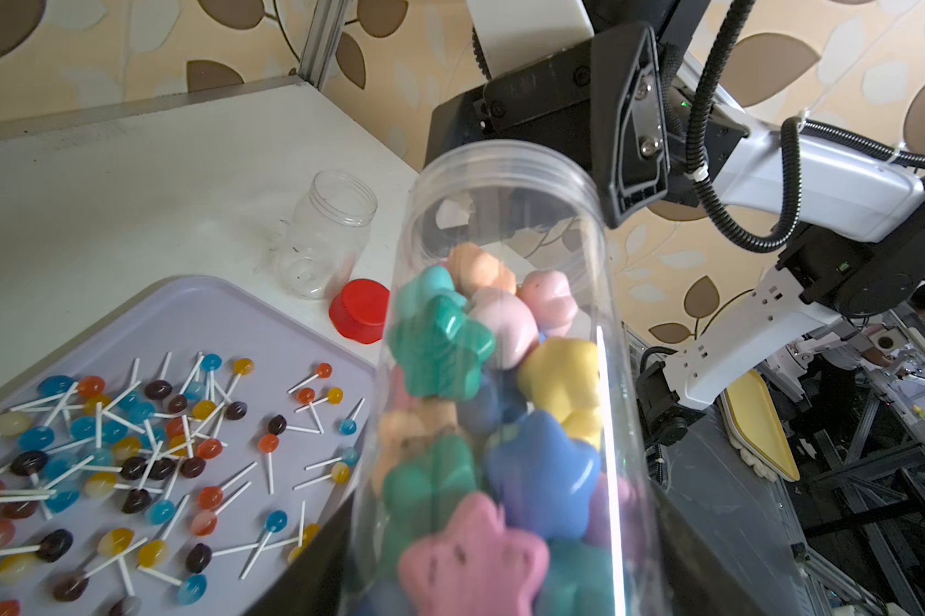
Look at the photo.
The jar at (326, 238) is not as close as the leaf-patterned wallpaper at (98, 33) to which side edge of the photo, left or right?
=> left
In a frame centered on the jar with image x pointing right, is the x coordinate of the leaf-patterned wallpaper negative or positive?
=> negative
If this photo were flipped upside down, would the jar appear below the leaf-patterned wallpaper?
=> no
